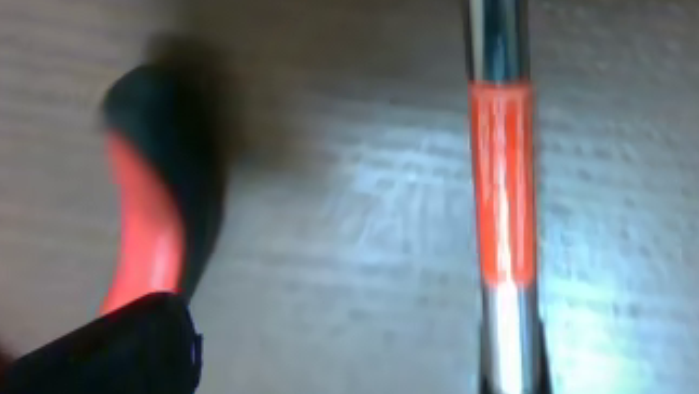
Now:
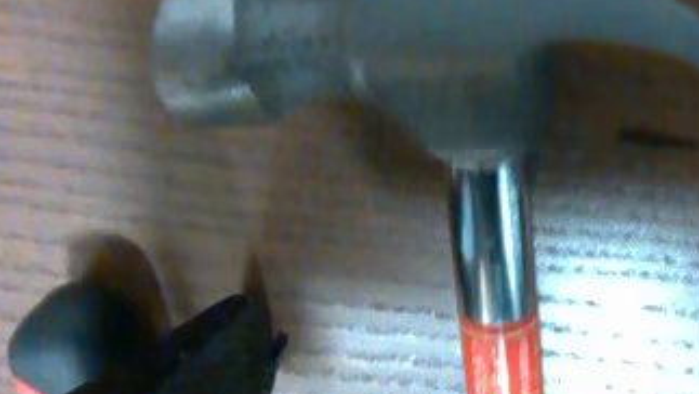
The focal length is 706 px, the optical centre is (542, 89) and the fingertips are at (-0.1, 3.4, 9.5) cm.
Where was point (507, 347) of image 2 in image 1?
[506, 105]
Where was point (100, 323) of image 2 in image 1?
[170, 101]
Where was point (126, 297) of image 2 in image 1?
[188, 86]
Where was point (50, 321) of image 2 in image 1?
[133, 90]
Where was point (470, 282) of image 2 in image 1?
[477, 48]
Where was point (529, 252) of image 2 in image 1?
[523, 29]
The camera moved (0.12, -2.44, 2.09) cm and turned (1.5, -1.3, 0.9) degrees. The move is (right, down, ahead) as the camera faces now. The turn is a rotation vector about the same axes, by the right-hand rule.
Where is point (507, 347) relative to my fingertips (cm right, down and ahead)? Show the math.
In image 1: (506, 105)
Lens distortion: small
Without the rotation = (506, 105) rotated by (-1.5, 1.3, -0.9) degrees = (522, 124)
Shift in y = 124 - 347 = -223 px
Pixels from centre = 124 - 89 = 35 px
Depth = (focal length · move down - pixels from centre · move ahead) / shift = (706 · (-2.44) - 35 · 2.09) / (-223) = (-1722.64 - 73.15) / (-223) = -1795.79 / (-223) = 8.1 cm
Right of the camera = (x - centre x) · depth / focal length = (507 - 542) · 8.1 / 706 = -0.4 cm
Down from the camera = (y - centre y) · depth / focal length = (347 - 89) · 8.1 / 706 = 3.0 cm
Offset = (right, down, depth) - fingertips = (-0.4, 3.0, 8.1) - (-0.1, 3.4, 9.5) = (-0.3, -0.4, -1.4) cm
Is that point where the fingertips would close? maybe
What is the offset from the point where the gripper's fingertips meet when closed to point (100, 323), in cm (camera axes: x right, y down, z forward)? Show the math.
In image 1: (170, 101)
Lens distortion: small
Without the rotation = (170, 101) rotated by (-1.5, 1.3, -0.9) degrees = (190, 125)
Shift in y = 125 - 323 = -198 px
Pixels from centre = 125 - 89 = 36 px
Depth = (focal length · move down - pixels from centre · move ahead) / shift = (706 · (-2.44) - 36 · 2.09) / (-198) = (-1722.64 - 75.24) / (-198) = -1797.88 / (-198) = 9.1 cm
Right of the camera = (x - centre x) · depth / focal length = (100 - 542) · 9.1 / 706 = -5.7 cm
Down from the camera = (y - centre y) · depth / focal length = (323 - 89) · 9.1 / 706 = 3.0 cm
Offset = (right, down, depth) - fingertips = (-5.7, 3.0, 9.1) - (-0.1, 3.4, 9.5) = (-5.6, -0.4, -0.4) cm
Is that point where the fingertips would close? no
